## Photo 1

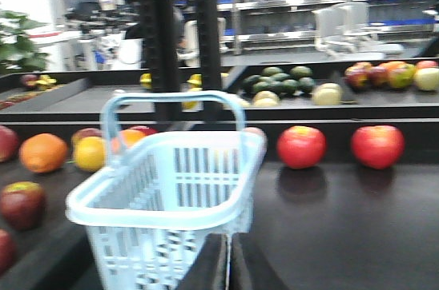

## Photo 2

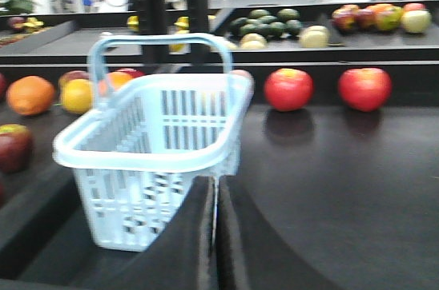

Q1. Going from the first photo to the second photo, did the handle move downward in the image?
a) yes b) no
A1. b)

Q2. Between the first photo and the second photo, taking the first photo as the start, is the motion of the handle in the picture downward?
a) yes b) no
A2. b)

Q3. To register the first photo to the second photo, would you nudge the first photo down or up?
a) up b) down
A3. a)

